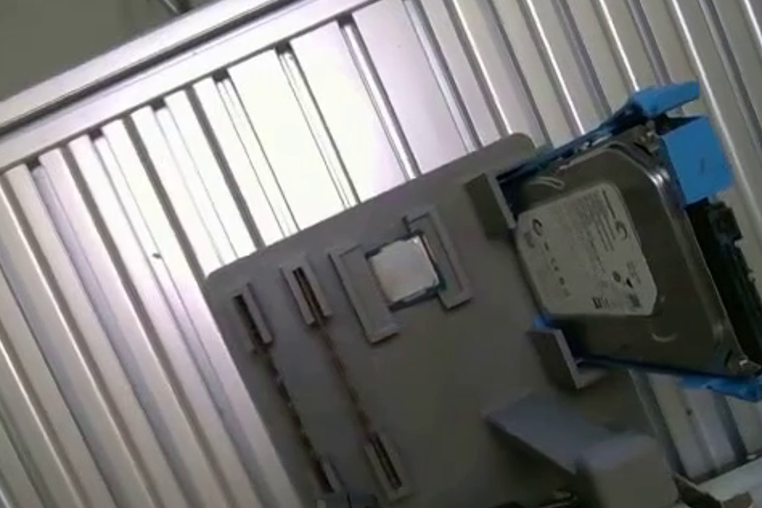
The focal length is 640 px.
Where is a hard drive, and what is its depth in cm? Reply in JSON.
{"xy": [639, 272], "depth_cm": 25.8}
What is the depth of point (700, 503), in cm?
28.0
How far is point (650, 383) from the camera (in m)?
0.384
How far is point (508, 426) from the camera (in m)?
0.342
